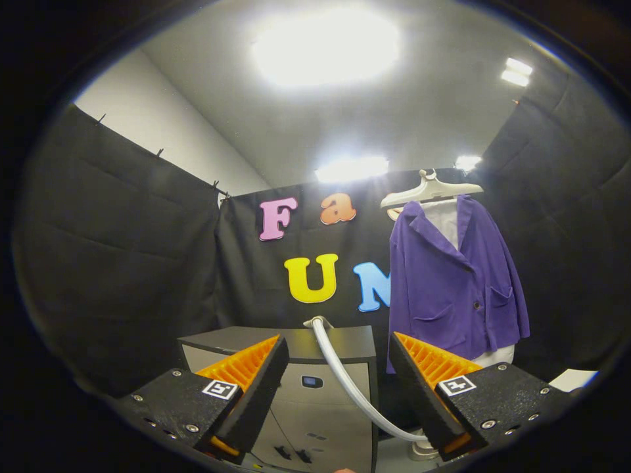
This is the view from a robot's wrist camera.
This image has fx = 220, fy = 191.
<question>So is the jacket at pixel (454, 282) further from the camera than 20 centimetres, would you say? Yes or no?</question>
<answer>Yes.</answer>
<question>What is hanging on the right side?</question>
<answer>It is a purple jacket on a white hanger.</answer>
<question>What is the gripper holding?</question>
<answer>Nothing</answer>
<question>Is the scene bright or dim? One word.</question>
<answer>Bright</answer>
